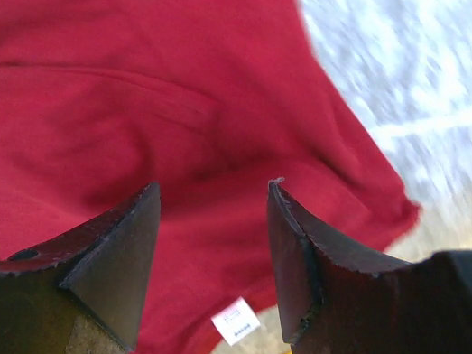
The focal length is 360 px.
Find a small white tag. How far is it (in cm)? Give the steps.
Position in the image: (234, 322)
Edges: (220, 332), (251, 311)
Size in the image = √((251 - 220)² + (332 - 311)²) = 37 px
Actual size ≈ 2.5 cm
Depth = focal length × actual size / size in the image = 360 × 2.5 / 37 = 24.3 cm
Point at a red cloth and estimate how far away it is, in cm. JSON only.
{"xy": [104, 63], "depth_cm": 15.1}
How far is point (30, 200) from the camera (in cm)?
15.8
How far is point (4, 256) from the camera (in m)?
0.172
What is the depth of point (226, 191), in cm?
18.4
